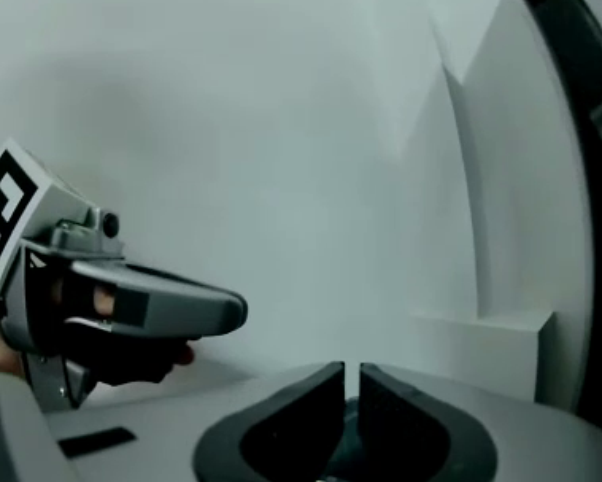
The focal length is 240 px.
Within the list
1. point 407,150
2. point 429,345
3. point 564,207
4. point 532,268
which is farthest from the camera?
point 407,150

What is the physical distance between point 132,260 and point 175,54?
30.8 centimetres

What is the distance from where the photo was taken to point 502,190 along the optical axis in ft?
1.064

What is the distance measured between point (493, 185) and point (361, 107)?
0.306 meters

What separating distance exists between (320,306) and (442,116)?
15.73 inches

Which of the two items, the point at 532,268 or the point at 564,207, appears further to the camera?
the point at 532,268

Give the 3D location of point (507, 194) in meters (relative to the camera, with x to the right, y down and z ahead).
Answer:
(0.354, -0.086, 0.317)

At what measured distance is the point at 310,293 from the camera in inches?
14.33

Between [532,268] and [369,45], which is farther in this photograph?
[369,45]

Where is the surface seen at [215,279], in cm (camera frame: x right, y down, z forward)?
(-11.4, 4.9, 31.6)

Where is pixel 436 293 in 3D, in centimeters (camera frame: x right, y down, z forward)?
(24.2, 9.6, 38.1)

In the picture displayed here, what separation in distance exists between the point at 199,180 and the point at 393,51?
1.687ft

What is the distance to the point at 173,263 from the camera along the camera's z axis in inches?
11.78

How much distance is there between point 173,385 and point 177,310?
0.238 metres

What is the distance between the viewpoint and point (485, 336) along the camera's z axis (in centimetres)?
27.7

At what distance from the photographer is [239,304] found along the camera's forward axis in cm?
14.6

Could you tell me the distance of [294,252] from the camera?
0.365 metres

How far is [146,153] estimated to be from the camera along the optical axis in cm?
29.8

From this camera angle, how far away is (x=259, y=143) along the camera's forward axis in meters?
0.363

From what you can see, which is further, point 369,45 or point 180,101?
point 369,45

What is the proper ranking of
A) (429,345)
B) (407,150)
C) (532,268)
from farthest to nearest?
1. (407,150)
2. (429,345)
3. (532,268)

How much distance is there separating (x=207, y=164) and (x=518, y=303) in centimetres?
54.6

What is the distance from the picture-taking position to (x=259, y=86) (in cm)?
37.1
